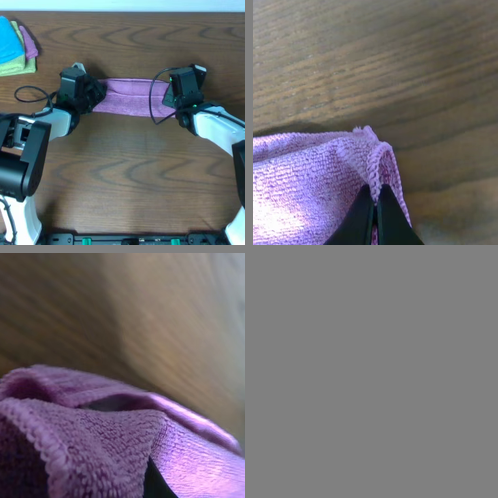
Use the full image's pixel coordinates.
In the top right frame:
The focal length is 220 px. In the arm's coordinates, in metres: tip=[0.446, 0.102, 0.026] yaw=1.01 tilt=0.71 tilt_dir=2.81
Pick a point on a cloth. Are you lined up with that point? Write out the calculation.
Cloth: at (275, 183)
Where the gripper would land if it went straight down: (374, 202)
Gap right in the picture ≈ -0.060 m
Gap up in the picture ≈ 0.007 m
Picture right, in the arm's axes = (cos(yaw), sin(yaw)) = (cos(1.01), sin(1.01)) = (0.532, 0.847)
Picture up, in the arm's axes = (-sin(yaw), cos(yaw)) = (-0.847, 0.532)
Move = gap right * picture right + gap up * picture up = -0.060 * (0.532, 0.847) + 0.007 * (-0.847, 0.532) = (-0.038, -0.047) m
Goal = tip + move = (0.446, 0.102) + (-0.038, -0.047) = (0.408, 0.055) m
Distance to move = sqrt((-0.038)^2 + (-0.047)^2) = 0.060 m
Lined up (within 0.02 m)? 0.060 >= 0.02, so no
